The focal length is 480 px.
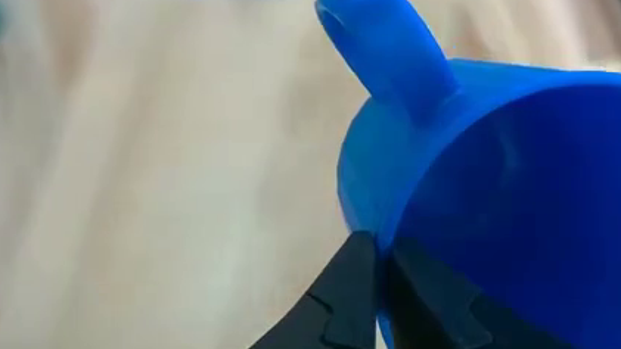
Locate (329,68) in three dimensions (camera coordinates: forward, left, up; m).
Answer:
(0.262, -0.011, 0.058)

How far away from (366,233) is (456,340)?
4.4 cm

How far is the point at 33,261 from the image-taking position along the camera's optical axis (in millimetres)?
259

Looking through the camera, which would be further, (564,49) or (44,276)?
(564,49)

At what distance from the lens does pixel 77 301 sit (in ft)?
0.831

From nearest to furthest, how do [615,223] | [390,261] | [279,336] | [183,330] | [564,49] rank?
1. [279,336]
2. [390,261]
3. [615,223]
4. [183,330]
5. [564,49]

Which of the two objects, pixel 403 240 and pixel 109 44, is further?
pixel 109 44

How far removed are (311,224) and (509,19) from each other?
283mm

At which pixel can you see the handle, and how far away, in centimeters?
(376,25), 9.9 centimeters

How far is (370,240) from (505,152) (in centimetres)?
8.1

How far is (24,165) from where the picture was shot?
1.391 ft

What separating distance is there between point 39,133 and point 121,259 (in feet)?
0.768

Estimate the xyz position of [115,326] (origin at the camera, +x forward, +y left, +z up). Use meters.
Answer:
(0.249, 0.098, -0.077)

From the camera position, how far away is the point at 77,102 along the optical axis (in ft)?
0.883

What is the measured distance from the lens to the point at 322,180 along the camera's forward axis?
25.2 centimetres

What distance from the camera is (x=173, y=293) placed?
249 millimetres

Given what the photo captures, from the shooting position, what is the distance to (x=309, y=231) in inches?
9.75

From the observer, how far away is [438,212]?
160mm
